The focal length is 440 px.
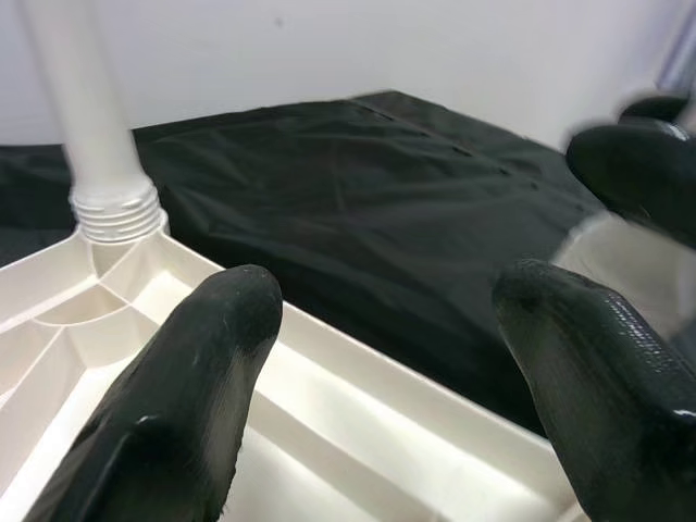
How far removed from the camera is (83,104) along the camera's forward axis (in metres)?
0.237

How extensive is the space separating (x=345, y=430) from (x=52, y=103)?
9.09 inches

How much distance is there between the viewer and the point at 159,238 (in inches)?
10.94

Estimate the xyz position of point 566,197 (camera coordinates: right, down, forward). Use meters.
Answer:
(0.212, -0.065, 0.448)

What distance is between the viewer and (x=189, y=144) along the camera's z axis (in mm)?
454

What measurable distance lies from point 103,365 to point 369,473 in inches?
6.02

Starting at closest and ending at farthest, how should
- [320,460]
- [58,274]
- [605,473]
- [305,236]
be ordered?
1. [605,473]
2. [320,460]
3. [58,274]
4. [305,236]

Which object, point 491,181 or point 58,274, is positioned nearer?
point 58,274

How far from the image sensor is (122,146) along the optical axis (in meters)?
0.262

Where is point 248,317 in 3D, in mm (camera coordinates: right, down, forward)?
(-20, 10, 82)

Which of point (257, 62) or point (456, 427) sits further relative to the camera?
point (257, 62)

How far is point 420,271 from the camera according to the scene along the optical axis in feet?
1.034

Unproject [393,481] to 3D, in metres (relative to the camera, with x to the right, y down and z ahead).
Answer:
(0.015, 0.094, 0.187)

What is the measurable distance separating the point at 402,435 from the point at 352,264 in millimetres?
134

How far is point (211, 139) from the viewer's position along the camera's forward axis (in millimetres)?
467

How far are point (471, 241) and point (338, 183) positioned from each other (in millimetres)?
138

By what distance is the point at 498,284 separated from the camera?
99 mm

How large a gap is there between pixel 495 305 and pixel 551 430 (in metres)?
0.031

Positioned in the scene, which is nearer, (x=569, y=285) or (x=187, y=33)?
(x=569, y=285)

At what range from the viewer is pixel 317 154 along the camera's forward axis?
46.5 centimetres

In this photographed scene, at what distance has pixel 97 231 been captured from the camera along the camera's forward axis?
260mm

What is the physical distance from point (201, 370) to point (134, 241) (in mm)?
243

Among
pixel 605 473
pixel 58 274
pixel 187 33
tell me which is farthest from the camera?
pixel 187 33
